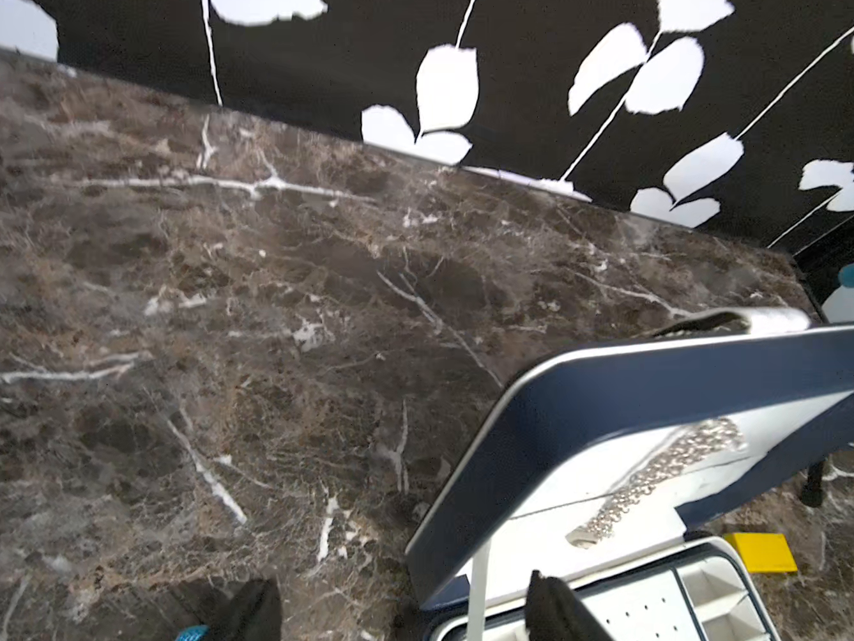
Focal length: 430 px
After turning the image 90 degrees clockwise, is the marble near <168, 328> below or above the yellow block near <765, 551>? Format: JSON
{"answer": "above"}
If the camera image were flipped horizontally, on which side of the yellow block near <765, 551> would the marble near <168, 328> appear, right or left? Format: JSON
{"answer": "right"}
